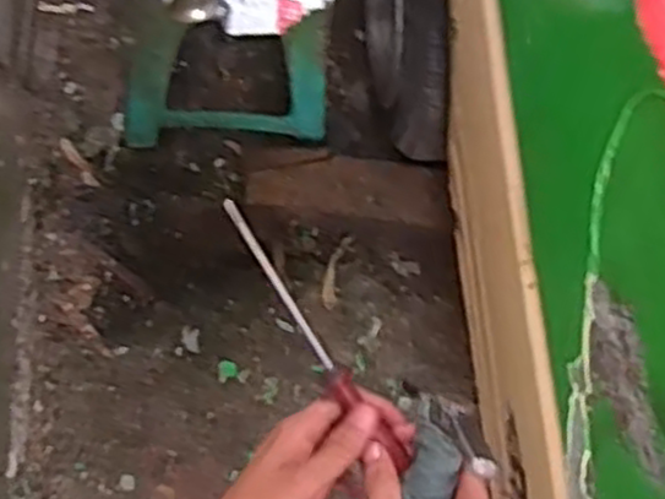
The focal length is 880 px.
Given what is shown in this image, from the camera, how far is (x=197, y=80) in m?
1.501

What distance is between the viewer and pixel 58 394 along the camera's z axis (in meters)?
1.364

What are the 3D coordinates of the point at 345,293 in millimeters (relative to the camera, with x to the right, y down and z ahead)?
(21, 72, 1430)

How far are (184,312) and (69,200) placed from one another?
0.871ft

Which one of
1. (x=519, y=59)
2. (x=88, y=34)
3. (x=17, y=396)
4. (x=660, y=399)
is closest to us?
(x=660, y=399)

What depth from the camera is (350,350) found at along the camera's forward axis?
1420 millimetres

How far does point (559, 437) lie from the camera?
0.766 meters

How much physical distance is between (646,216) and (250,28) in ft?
1.935

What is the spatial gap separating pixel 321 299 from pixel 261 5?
54.0 cm

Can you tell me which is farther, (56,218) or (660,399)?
(56,218)

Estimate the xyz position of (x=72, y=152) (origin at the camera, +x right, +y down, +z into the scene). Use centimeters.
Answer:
(-43.2, -16.1, 144.9)

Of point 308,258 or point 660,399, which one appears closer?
point 660,399

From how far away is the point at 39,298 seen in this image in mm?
1387

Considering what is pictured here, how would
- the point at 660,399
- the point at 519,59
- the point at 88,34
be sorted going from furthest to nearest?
the point at 88,34, the point at 519,59, the point at 660,399

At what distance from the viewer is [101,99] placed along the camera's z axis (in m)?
1.467

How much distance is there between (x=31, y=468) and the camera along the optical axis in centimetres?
133.1

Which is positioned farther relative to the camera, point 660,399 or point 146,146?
point 146,146

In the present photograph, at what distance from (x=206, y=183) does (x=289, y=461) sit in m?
1.015

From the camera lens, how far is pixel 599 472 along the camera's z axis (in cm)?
69.2

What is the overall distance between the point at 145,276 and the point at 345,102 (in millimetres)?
470

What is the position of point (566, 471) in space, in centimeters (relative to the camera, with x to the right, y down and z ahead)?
(20.0, 19.0, 75.8)

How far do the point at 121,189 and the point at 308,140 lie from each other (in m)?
0.321

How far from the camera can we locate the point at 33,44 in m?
1.448
